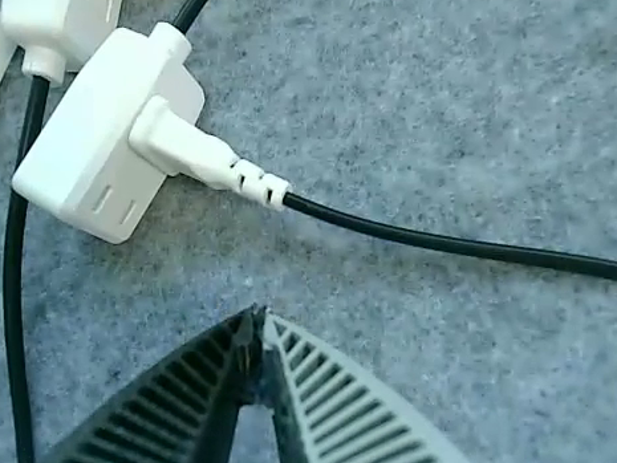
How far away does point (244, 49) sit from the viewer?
0.643 feet

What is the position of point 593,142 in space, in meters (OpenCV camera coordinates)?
(0.072, -0.022, 0.156)

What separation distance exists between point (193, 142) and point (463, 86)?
0.077m

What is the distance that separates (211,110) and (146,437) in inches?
4.82

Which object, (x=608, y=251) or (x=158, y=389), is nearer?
(x=158, y=389)

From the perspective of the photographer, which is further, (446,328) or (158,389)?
(446,328)

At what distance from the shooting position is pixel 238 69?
19.5cm

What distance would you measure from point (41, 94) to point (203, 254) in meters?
0.084

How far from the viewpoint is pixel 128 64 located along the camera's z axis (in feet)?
0.564

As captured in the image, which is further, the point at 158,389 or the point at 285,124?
the point at 285,124

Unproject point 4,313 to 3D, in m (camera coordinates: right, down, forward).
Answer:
(-0.095, 0.026, 0.183)

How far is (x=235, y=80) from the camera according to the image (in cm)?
19.4

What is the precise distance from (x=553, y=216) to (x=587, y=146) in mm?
21

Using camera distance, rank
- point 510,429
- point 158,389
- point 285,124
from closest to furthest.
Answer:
point 158,389
point 510,429
point 285,124

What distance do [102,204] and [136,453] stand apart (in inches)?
3.84

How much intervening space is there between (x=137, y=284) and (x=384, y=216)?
0.251ft

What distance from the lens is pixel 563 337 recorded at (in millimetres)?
142

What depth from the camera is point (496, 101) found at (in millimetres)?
168

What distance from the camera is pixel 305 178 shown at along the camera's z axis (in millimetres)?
175

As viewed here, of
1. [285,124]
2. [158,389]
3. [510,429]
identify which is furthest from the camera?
[285,124]

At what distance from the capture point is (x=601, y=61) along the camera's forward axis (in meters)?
0.164

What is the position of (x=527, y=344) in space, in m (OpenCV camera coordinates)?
(0.052, 0.027, 0.144)

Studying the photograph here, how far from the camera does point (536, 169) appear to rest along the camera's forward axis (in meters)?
0.157
